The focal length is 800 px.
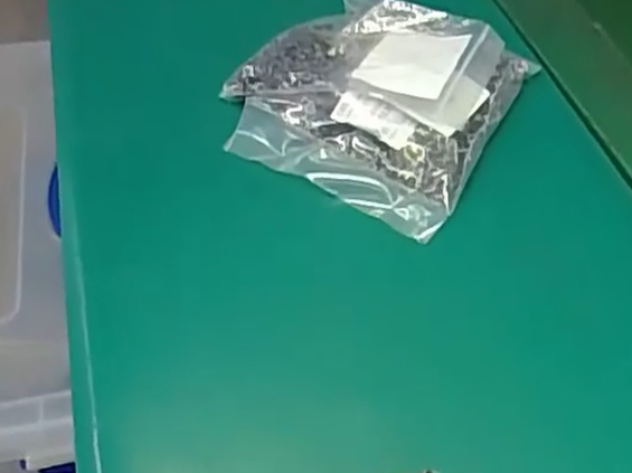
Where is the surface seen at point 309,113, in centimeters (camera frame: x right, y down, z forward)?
(-0.4, -6.9, 44.4)

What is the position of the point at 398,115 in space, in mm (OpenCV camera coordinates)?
(45, -66, 436)

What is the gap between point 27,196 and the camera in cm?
93.4

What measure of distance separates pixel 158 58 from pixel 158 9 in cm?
7.6

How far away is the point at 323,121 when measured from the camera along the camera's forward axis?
1.454 ft

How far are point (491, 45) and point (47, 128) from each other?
66.8cm

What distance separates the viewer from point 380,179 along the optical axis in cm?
42.6

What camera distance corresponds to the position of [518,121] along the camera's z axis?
1.553 ft

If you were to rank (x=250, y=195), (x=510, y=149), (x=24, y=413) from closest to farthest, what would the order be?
(x=510, y=149), (x=250, y=195), (x=24, y=413)

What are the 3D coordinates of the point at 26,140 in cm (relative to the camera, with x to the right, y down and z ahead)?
(-35.9, -11.9, 98.8)

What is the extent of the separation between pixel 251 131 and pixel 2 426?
44.1 centimetres

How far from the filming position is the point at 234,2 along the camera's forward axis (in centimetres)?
117.1

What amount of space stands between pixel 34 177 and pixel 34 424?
34.9 centimetres

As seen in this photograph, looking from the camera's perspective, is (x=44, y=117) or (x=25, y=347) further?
(x=44, y=117)

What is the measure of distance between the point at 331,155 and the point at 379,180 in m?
0.03

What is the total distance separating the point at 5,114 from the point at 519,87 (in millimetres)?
762

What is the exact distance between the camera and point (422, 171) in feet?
1.40

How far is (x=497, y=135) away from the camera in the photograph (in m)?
0.46

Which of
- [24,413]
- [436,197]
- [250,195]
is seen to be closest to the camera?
[436,197]

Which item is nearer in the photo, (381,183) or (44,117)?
(381,183)

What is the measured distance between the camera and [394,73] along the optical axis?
432mm

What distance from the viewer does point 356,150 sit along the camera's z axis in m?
0.43

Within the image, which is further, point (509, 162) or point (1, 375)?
point (1, 375)
